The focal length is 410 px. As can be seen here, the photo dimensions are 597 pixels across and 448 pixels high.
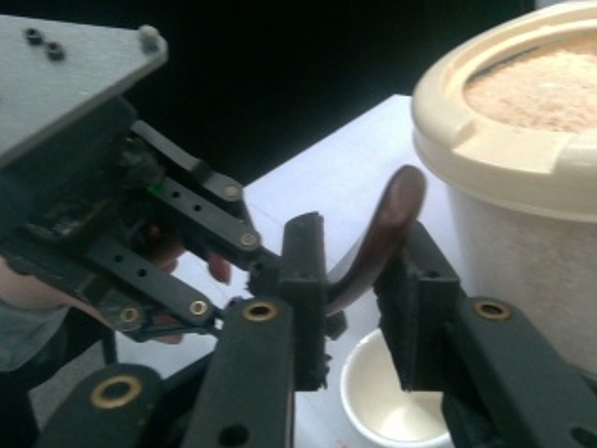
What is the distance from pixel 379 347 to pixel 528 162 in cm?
11.2

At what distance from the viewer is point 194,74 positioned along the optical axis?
1041 millimetres

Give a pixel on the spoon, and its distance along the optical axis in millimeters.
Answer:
(381,232), 82 millimeters

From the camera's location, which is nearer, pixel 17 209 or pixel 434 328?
pixel 434 328

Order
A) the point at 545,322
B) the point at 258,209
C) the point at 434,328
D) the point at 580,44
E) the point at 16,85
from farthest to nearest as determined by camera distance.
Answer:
the point at 258,209 → the point at 580,44 → the point at 545,322 → the point at 16,85 → the point at 434,328

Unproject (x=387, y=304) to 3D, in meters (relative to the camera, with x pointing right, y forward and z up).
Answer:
(0.019, 0.086, -0.017)

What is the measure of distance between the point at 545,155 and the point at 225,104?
104.3 centimetres

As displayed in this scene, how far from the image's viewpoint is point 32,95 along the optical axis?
118 mm

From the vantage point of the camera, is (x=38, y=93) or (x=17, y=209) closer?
(x=38, y=93)

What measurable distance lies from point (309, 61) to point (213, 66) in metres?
0.265

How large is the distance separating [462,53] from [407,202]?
0.197m

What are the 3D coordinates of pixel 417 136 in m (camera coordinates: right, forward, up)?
(0.058, 0.199, 0.043)

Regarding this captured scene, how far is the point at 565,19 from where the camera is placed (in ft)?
0.758

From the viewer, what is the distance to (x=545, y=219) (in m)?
0.155

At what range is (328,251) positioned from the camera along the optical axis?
1.260 feet

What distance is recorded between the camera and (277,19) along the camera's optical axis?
105.9 centimetres

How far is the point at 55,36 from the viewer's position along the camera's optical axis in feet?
0.402

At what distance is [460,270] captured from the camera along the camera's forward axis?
307 mm
